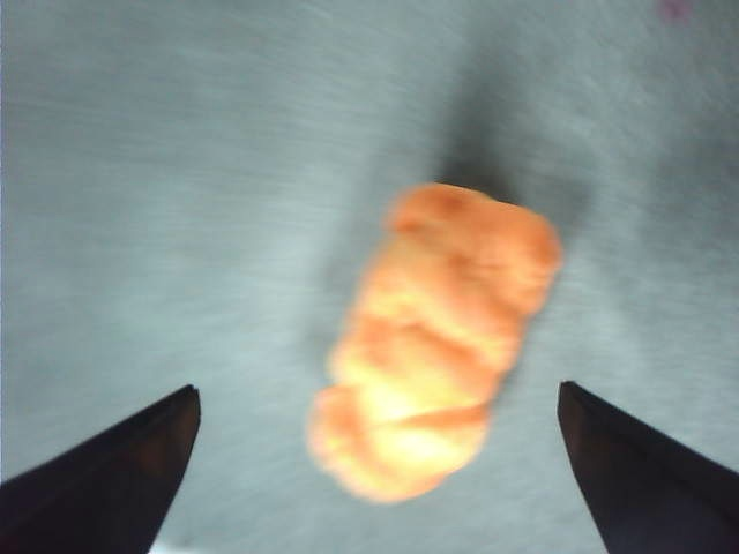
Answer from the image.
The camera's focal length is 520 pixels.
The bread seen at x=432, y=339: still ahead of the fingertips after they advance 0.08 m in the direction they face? No.
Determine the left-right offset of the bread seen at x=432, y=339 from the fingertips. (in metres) About 0.015 m right.
